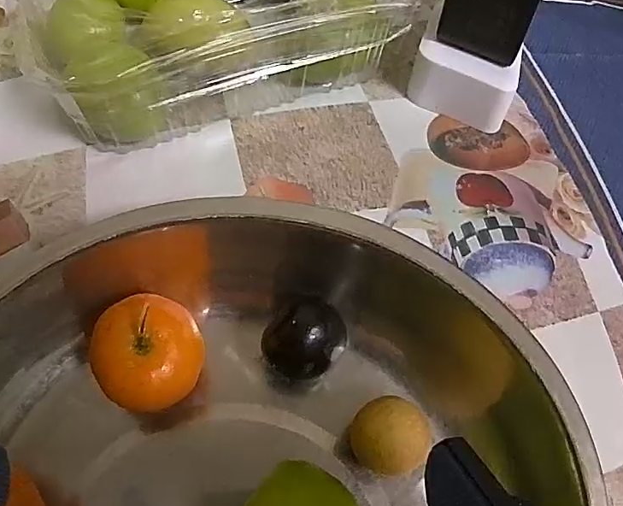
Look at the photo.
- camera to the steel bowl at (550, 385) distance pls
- I'd say 5.8 inches.
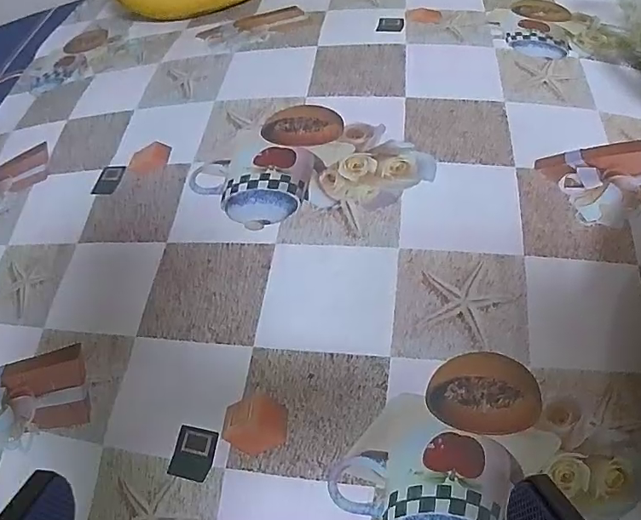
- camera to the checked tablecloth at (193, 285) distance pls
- I'd say 10.9 inches.
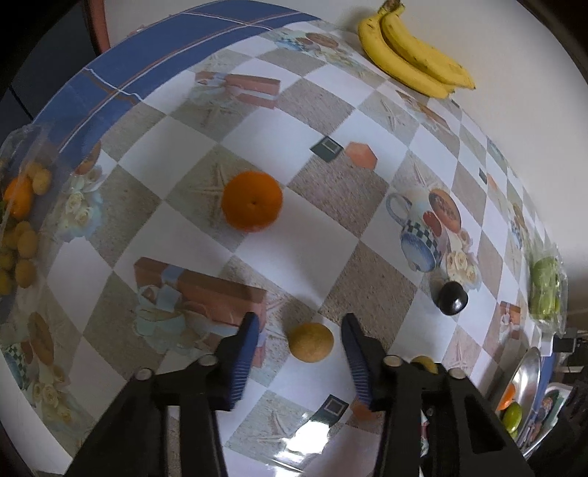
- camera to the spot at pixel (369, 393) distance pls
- I'd say 2.4 inches.
